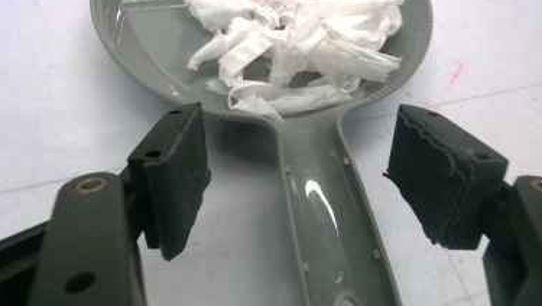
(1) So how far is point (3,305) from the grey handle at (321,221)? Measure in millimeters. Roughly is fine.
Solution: Taking depth into account, point (3,305) and the grey handle at (321,221) are 100 mm apart.
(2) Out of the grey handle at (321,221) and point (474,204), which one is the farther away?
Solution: Between the grey handle at (321,221) and point (474,204), the object deeper in the scene is the grey handle at (321,221).
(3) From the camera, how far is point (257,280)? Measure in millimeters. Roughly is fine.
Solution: By my estimate, point (257,280) is 129 mm from the camera.
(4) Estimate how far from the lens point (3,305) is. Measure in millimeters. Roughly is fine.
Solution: Measured from the camera, point (3,305) is 65 mm away.
